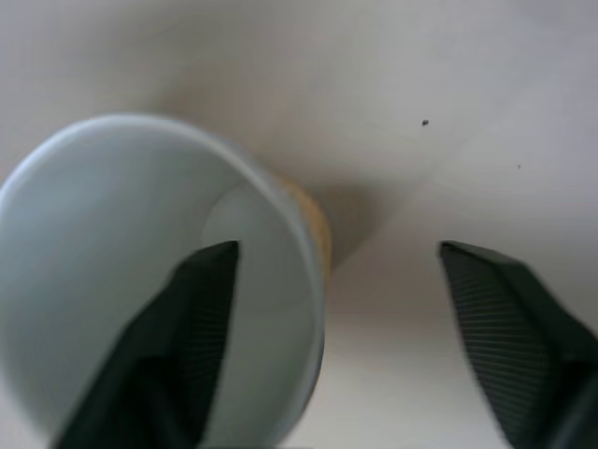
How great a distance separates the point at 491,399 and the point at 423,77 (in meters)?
0.113

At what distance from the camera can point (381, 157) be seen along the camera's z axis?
0.145 meters

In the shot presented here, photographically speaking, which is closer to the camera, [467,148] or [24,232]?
[24,232]

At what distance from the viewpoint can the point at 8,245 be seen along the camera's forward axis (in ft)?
0.290

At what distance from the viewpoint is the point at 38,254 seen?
0.308 ft

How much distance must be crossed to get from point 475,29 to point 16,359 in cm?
17.6

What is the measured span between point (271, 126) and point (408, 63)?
0.059 m

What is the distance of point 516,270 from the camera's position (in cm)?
7.3

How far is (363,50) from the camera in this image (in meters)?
0.142

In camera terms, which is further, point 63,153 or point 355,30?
point 355,30

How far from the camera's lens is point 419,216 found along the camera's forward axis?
5.69 inches

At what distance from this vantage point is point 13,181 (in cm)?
8.4

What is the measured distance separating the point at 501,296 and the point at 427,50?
0.341ft

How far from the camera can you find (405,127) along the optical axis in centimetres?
14.2

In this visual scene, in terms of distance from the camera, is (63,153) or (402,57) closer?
(63,153)

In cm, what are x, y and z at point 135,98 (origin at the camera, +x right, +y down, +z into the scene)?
(-7.4, -5.8, 16.3)

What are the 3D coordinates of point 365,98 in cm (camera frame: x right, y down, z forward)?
(2.5, -5.1, 14.4)

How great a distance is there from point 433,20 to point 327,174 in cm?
6.9

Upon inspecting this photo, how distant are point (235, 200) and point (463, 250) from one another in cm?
8.9

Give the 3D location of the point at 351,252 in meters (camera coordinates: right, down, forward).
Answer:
(0.021, 0.010, 0.149)

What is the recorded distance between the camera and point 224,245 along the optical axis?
9.3 cm
